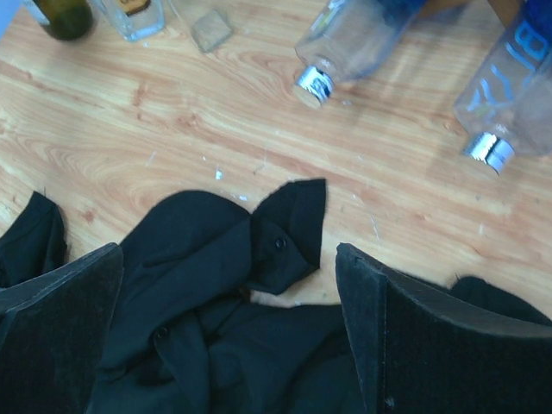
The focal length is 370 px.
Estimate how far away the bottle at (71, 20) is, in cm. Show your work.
Actual span: about 7.3 cm
Endpoints: (37, 20), (93, 20)
Span in pixels = 93 - 37 = 56 px
Depth = focal length * actual span / span in pixels = 370 * 7.3 / 56 = 48.2 cm
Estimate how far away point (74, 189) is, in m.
0.474
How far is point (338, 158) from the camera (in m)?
0.386
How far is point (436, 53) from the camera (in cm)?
38.6
